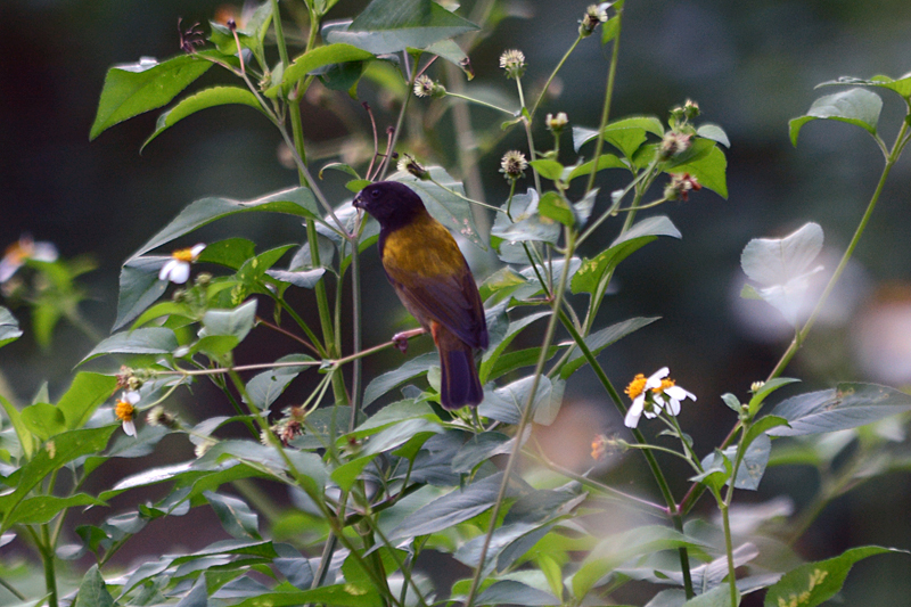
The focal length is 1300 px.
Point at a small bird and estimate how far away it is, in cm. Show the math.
Pixel: (431, 284)
Endpoints: (385, 181), (481, 400)
Apparent span = sqrt((481 - 385)^2 + (400 - 181)^2) = 239 px
Physical span: about 12.4 cm
Distance = focal length * physical span / apparent span = 1300 * 12.4 / 239 = 67.4 cm
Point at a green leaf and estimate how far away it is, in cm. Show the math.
Pixel: (228, 208)
Endpoints: (132, 256), (312, 195)
Apparent span = sqrt((312 - 132)^2 + (256 - 195)^2) = 190 px
Physical span: about 8.0 cm
Distance = focal length * physical span / apparent span = 1300 * 8.0 / 190 = 54.7 cm
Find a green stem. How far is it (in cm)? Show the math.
Pixel: (642, 441)
Endpoints: (560, 311), (695, 593)
Apparent span = sqrt((695 - 560)^2 + (593 - 311)^2) = 313 px
Physical span: about 12.9 cm
Distance = focal length * physical span / apparent span = 1300 * 12.9 / 313 = 53.6 cm
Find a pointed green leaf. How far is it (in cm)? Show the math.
Pixel: (144, 88)
Endpoints: (95, 116), (219, 54)
Apparent span = sqrt((219 - 95)^2 + (116 - 54)^2) = 139 px
Physical span: about 6.2 cm
Distance = focal length * physical span / apparent span = 1300 * 6.2 / 139 = 58.0 cm
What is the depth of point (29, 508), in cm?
54.9
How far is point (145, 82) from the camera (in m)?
0.580
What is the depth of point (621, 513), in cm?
54.6
